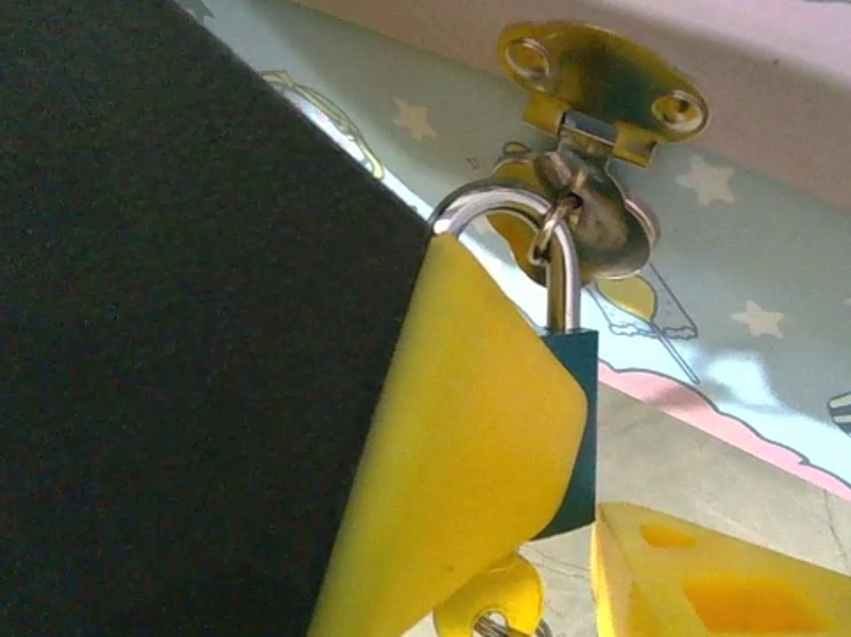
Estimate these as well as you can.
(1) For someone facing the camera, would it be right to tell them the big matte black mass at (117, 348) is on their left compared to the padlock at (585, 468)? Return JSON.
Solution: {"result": "no"}
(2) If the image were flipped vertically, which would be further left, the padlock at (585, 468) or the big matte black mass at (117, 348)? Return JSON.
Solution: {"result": "the big matte black mass"}
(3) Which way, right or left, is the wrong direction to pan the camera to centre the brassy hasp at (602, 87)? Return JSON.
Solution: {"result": "left"}
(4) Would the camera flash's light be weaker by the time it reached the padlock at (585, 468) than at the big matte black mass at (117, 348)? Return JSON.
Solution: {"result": "yes"}
